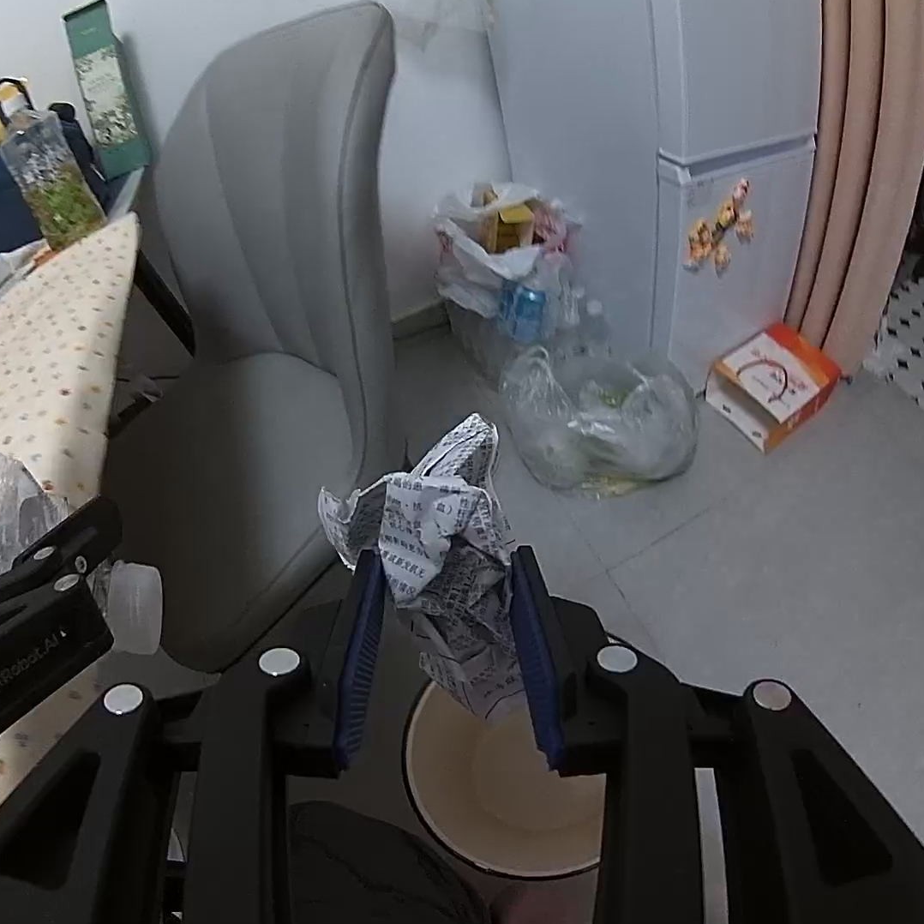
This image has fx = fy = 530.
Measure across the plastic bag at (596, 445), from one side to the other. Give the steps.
Real size ≈ 26.4 cm
Edges: (593, 494), (602, 356)
Size in the image = √((602 - 593)² + (494 - 356)²) = 138 px
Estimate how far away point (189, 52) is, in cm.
72.2
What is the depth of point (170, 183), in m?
0.626
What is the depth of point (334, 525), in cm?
12.0
